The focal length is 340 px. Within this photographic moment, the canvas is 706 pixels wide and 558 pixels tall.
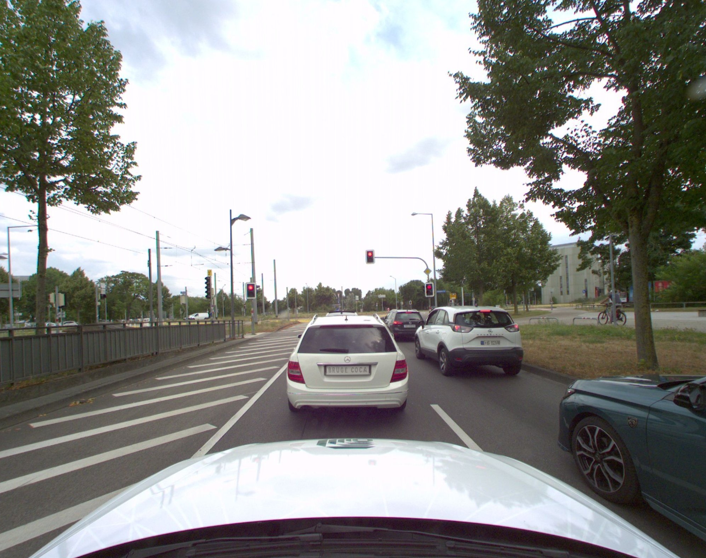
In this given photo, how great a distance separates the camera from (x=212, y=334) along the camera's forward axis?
44.7 ft

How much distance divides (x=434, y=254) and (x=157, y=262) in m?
24.3

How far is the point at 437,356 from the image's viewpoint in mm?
8147

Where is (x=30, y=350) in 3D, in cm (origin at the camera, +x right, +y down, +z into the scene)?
(-551, 120, 554)

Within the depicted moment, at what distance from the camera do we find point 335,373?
14.5 ft

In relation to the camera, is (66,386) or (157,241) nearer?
(66,386)

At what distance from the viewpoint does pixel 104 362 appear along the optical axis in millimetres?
7257

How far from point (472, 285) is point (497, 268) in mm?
4083

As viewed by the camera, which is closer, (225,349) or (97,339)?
(97,339)

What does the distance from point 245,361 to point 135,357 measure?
2.88 metres

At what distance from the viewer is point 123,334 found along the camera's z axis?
26.2 ft

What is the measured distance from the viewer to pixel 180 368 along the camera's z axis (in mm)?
8867

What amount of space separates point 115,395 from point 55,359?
1250mm

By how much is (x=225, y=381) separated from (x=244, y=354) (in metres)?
4.63

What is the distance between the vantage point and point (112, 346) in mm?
7604

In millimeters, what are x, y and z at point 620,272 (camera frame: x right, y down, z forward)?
(38456, -783, 51225)

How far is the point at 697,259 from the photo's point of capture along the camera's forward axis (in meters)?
38.3

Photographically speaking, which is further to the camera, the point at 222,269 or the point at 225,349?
the point at 222,269

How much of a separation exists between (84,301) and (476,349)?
8278 cm

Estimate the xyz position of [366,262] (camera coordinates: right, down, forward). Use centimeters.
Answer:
(88, -111, 2459)

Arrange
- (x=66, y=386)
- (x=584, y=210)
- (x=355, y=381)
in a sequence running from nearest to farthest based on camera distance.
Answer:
(x=355, y=381), (x=66, y=386), (x=584, y=210)

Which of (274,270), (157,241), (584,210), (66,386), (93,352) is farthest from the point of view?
(274,270)

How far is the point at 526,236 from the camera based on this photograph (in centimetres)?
3849
